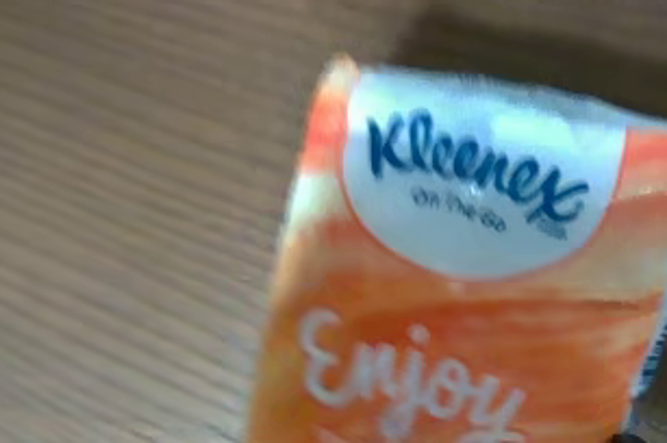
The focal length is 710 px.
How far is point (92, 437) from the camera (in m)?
0.14
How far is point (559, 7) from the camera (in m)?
0.11
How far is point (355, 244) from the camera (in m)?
0.09
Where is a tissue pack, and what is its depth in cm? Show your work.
Position in the image: (481, 365)
Edges: (272, 280), (642, 391)
Size in the image = sqrt((642 - 272)**2 + (391 - 280)**2) = 386 px
Real size ~ 5.0 cm
Distance from the camera = focal length * real size / size in the image = 710 * 5.0 / 386 = 9.2 cm
